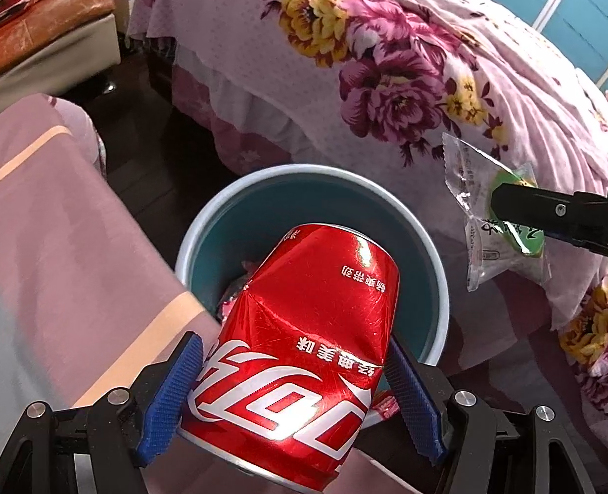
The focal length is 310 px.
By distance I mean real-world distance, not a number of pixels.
### How far off is the point at (x=126, y=371) from the point at (x=179, y=52)? Reply in plain English.
Taking depth into account, the point at (x=179, y=52) and the point at (x=126, y=371) are 22.0 inches apart.

### Can you see whether the point at (x=126, y=371) or the point at (x=308, y=283) is farther from the camera? Reply in plain English.
Between the point at (x=126, y=371) and the point at (x=308, y=283), the more distant from the lens is the point at (x=126, y=371).

### Relative to the point at (x=224, y=385), how far back does the point at (x=244, y=292) sit? Reply in plain English.
Depth-wise, the point at (x=244, y=292) exceeds the point at (x=224, y=385) by 0.9 inches.

